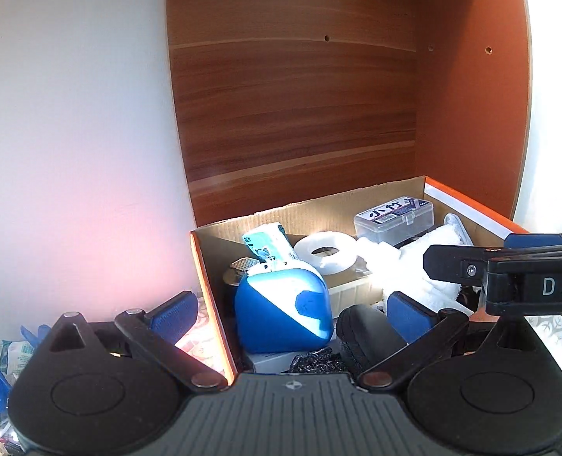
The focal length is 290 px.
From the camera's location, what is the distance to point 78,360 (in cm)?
5.8

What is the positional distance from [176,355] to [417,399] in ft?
0.205

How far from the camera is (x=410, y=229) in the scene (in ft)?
0.825

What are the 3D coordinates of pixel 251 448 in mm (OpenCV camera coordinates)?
(-6, 38, 40)

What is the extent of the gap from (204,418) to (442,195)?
0.286 meters

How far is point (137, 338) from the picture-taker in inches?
3.08

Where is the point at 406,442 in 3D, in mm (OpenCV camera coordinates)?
(22, 39, 38)

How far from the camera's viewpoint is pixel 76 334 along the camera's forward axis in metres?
0.077

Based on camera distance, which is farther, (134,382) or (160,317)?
(160,317)

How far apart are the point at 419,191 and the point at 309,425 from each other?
0.937ft

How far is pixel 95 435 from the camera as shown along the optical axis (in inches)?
1.41

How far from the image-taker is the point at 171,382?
0.189 ft

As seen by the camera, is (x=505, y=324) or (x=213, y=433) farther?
(x=505, y=324)

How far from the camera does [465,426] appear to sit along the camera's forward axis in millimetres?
37

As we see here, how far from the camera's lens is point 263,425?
0.150 feet

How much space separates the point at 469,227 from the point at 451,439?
248 mm

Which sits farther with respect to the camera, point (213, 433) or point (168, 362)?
point (168, 362)

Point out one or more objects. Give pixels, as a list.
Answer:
- blue-and-white rounded case [283,311]
